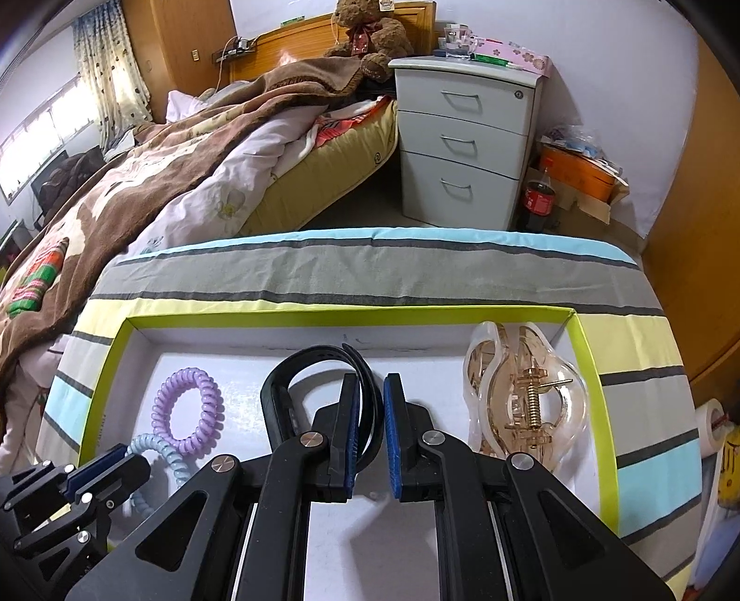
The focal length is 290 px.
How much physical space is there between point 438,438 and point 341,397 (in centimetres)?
3.8

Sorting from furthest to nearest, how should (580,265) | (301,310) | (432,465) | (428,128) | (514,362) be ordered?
(428,128) → (580,265) → (301,310) → (514,362) → (432,465)

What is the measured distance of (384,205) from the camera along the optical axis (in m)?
1.047

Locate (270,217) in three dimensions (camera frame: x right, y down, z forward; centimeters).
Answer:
(-21.8, -18.4, 59.0)

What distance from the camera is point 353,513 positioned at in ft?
0.332

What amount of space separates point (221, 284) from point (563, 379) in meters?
0.221

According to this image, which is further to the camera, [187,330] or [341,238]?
[341,238]

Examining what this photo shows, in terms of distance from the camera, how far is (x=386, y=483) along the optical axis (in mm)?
109

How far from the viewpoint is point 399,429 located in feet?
0.260

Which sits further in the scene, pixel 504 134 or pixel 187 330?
pixel 504 134

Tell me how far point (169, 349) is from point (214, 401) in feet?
0.210

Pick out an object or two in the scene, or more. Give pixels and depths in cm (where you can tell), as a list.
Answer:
- light blue coil hair tie (163, 449)
- cola bottle (539, 201): 74.8 cm
- brown blanket (151, 166): 66.0 cm
- purple coil hair tie (189, 411)
- black wristband (296, 376): 14.5 cm

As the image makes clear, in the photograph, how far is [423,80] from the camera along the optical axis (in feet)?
1.962

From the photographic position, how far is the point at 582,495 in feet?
0.273

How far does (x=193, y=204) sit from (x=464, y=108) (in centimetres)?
67.9

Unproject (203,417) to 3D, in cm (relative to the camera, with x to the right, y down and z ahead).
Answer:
(-8.9, 6.2, 12.5)

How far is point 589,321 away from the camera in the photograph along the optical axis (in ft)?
0.491

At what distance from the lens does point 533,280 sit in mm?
173
